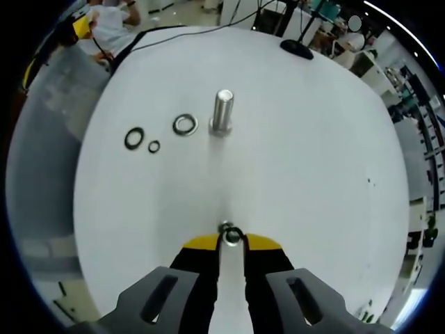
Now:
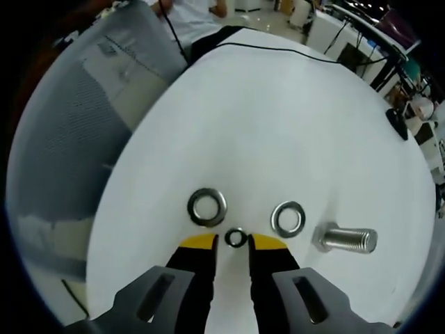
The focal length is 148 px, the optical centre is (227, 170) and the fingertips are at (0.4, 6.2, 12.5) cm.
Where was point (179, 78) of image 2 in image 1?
[107, 87]
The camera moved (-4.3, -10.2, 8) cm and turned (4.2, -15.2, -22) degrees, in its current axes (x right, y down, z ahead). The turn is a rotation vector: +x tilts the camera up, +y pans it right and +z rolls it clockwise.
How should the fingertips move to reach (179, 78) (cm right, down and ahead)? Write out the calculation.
In image 1: (107, 87)
Lens distortion: too large to triangulate
Depth by eye ≈ 18.2 cm
Right of the camera ≈ -7.2 cm
Down from the camera ≈ -13.7 cm
Offset = (right, down, depth) - fingertips = (-7.2, -13.7, 18.2) - (0.4, 6.2, 12.5) = (-7.6, -19.9, 5.7) cm
If I closed now, would that point be between the fingertips? no
